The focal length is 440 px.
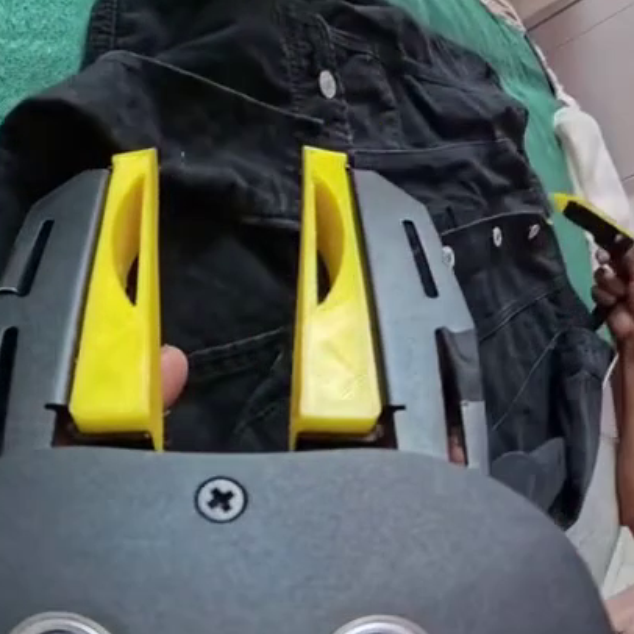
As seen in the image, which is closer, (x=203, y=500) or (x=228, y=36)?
(x=203, y=500)

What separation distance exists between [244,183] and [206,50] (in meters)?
0.086

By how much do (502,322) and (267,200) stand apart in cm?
35.9

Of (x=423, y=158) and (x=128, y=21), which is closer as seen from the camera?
(x=128, y=21)

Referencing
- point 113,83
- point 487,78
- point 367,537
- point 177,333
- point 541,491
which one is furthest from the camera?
point 487,78

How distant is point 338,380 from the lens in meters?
0.079

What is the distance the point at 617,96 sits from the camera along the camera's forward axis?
7.136 feet

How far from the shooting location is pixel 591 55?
216.9cm

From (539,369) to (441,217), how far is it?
272 millimetres

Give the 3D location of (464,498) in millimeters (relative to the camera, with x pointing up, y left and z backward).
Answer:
(-27, -21, -62)

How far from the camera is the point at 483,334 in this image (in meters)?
0.463

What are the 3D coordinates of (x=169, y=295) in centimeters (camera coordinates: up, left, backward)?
(0.8, 7.0, -20.4)

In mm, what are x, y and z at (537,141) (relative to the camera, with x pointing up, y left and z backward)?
(323, -469, -806)

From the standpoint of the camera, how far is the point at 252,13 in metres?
0.251

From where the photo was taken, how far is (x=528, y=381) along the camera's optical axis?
52.4 centimetres

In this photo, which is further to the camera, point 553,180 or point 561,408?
point 553,180

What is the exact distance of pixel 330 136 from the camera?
12.08 inches

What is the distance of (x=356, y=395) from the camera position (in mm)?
78

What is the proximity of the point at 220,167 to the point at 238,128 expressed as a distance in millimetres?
33

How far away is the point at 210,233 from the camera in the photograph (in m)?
0.218

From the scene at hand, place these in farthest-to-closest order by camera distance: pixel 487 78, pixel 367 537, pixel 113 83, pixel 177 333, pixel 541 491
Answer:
pixel 487 78
pixel 541 491
pixel 177 333
pixel 113 83
pixel 367 537

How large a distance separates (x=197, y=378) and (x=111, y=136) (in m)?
0.121

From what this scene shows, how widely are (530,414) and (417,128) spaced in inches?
14.14
